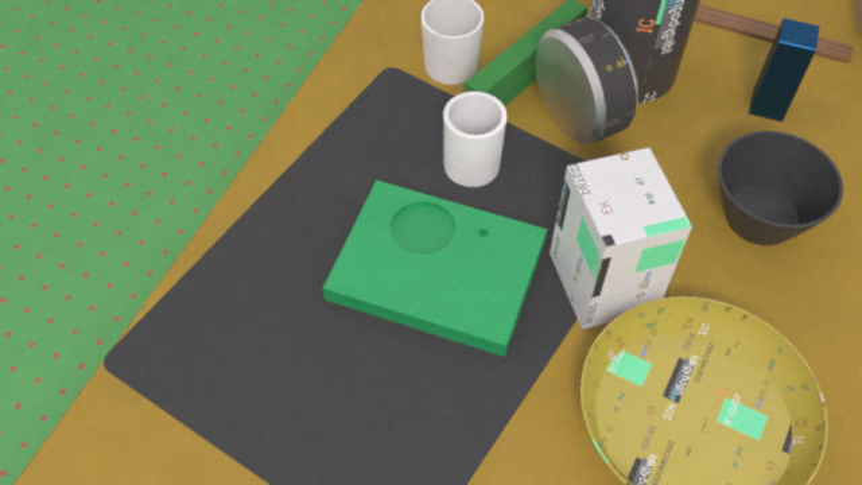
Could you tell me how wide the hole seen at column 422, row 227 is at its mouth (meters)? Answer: 0.04 metres.
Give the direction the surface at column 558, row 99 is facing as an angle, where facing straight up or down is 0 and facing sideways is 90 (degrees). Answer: 90°.
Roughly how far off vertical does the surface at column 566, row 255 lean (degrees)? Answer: 0°.
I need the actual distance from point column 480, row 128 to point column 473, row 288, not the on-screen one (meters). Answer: 0.13 metres.
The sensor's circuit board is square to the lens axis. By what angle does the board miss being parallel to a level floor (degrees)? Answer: 34°.
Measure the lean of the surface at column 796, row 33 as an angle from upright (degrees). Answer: 90°.
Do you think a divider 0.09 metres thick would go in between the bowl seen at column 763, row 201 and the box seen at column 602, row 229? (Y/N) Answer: N.
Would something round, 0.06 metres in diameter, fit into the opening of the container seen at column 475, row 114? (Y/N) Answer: N.
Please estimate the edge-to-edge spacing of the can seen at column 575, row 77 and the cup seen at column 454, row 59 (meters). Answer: 0.04 metres.
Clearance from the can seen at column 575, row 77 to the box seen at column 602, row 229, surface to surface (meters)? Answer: 0.06 metres.
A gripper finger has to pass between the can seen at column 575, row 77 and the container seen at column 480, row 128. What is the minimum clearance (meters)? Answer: 0.05 metres.
